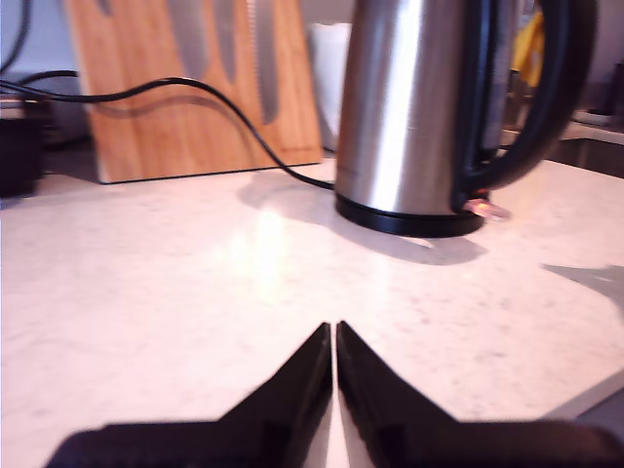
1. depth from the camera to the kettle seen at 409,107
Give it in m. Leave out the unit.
0.354
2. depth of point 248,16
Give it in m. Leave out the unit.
0.564
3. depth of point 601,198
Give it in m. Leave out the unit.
0.538
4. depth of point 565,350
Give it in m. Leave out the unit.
0.247
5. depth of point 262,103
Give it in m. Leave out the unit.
0.587
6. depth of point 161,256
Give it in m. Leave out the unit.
0.326
